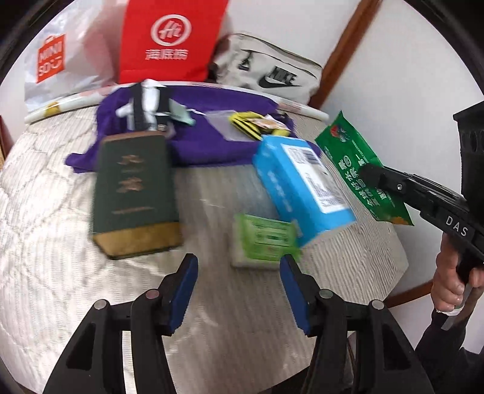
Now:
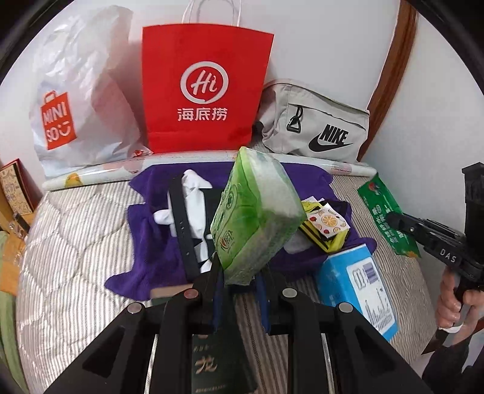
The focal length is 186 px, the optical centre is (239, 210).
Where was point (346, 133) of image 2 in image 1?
[295, 76]
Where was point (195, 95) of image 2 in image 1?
[162, 39]
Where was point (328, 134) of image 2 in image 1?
[276, 74]
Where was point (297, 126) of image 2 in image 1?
[247, 65]
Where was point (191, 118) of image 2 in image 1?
[157, 57]
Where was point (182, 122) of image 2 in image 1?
[149, 61]
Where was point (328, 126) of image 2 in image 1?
[277, 67]
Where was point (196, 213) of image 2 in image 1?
[149, 101]
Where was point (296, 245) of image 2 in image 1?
[235, 137]
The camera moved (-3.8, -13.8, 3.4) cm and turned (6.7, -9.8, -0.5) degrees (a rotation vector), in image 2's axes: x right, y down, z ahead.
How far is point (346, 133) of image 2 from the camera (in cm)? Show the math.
Match in image 1: (295, 76)
Lens distortion: too large to triangulate
Estimated depth ≈ 38.9 cm
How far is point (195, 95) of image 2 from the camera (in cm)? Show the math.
Match in image 1: (162, 39)
Lens distortion: too large to triangulate
Estimated depth ≈ 28.5 cm
